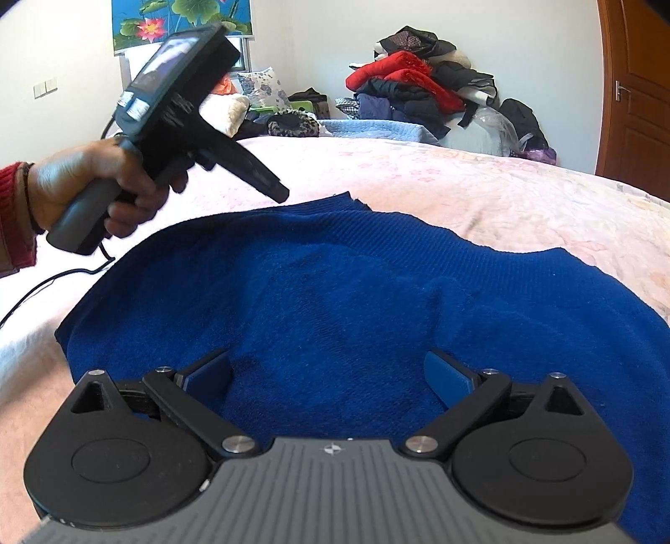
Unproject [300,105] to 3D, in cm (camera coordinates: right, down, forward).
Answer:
(-25.0, -144.7, 226.3)

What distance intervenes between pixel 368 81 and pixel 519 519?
1922 millimetres

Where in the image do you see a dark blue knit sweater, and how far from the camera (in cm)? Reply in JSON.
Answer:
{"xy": [356, 301], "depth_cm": 18.1}

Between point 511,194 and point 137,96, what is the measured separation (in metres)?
0.417

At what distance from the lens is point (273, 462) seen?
0.052m

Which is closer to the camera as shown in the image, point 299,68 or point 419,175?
point 419,175

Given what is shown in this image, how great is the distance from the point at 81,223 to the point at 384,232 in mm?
224

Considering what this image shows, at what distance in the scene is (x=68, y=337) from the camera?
169 millimetres

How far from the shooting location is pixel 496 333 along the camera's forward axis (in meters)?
0.143

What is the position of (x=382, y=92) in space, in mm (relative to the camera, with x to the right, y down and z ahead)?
(273, -1021, 1446)

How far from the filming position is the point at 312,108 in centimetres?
224.6

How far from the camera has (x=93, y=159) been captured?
0.474ft

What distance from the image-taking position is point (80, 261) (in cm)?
30.0

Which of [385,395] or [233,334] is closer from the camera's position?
[385,395]

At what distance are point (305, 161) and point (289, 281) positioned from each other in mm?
387

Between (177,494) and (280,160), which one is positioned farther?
(280,160)

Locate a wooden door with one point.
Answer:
(637, 92)

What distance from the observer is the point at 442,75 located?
4.564 ft

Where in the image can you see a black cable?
(60, 275)

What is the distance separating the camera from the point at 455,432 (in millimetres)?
62
